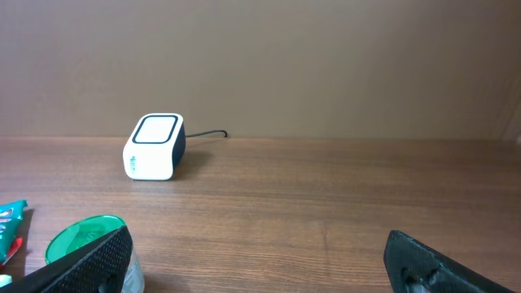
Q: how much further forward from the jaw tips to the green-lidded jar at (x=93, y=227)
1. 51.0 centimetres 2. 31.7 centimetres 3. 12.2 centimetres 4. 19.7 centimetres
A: 3
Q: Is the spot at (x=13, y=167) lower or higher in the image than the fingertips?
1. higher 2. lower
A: 1
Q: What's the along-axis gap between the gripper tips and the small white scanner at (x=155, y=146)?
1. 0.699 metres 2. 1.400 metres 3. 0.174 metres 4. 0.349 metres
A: 4
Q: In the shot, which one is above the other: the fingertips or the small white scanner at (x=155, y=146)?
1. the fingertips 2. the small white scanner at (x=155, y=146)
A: 2
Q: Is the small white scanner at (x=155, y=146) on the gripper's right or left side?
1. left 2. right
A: 1
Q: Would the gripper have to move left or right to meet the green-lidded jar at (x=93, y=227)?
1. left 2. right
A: 1
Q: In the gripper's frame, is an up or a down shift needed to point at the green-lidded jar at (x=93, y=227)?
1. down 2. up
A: 1
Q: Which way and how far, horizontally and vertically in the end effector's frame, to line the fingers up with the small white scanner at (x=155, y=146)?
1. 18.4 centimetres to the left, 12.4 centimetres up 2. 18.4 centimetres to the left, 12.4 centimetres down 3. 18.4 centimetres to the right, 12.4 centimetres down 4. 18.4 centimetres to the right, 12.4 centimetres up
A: 2
